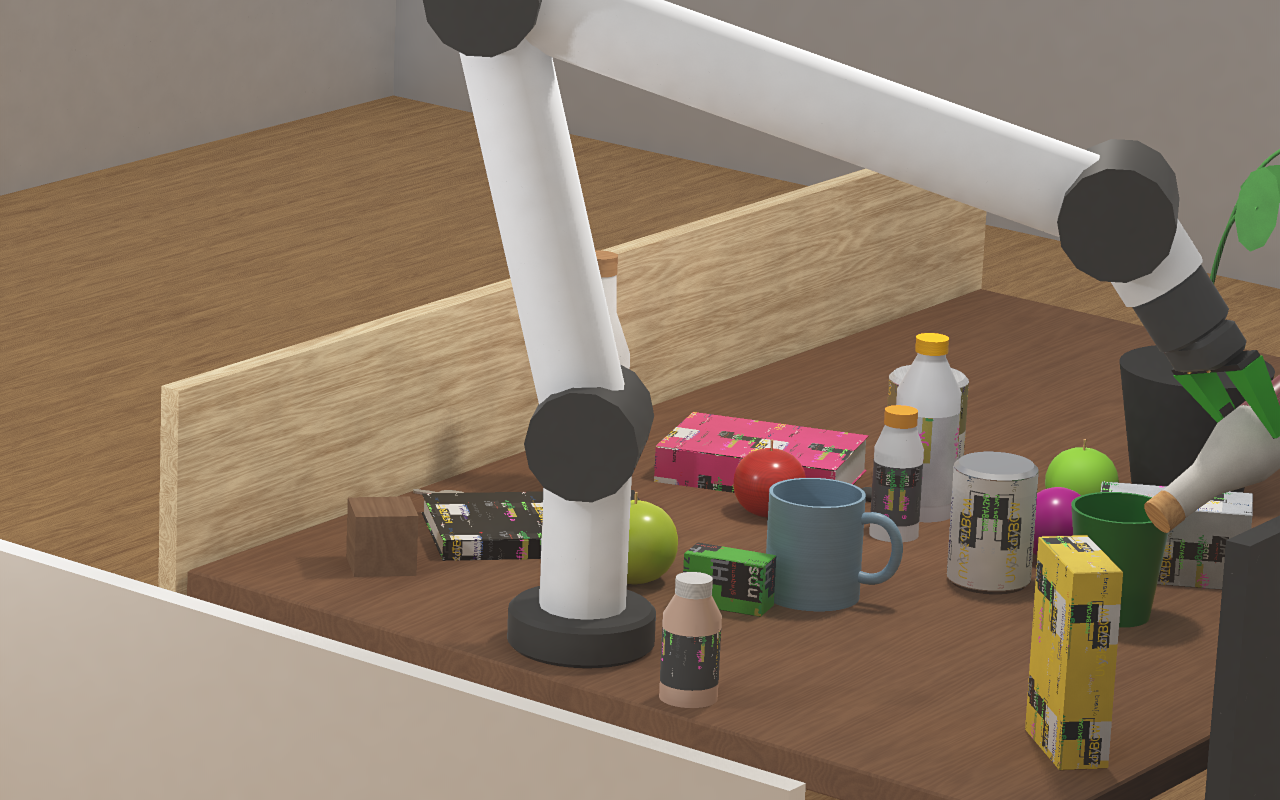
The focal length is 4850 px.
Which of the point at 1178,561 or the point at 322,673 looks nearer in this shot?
the point at 322,673

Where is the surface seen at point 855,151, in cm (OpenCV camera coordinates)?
(17.3, -19.9, 388.4)

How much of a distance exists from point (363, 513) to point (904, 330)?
3.246ft

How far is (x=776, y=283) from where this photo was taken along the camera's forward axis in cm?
488.1

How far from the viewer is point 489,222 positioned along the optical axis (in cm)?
795.0

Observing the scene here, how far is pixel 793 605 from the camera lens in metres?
4.174

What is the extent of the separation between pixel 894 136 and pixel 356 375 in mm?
690

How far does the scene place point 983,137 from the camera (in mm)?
3872

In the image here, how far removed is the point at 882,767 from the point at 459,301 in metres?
0.824

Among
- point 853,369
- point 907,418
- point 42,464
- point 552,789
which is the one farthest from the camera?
point 42,464

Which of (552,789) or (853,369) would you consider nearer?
(552,789)

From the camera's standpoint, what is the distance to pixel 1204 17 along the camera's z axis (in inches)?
304.89

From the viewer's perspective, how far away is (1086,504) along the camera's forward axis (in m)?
4.195

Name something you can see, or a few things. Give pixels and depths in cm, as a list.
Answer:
- mug (822, 543): 415.4 cm
- box (1073, 652): 380.4 cm

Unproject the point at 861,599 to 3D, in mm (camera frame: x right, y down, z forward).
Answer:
(192, 173, 4207)

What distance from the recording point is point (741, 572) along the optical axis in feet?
13.604

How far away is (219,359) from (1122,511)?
10.189ft

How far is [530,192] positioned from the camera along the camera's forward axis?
392.2cm
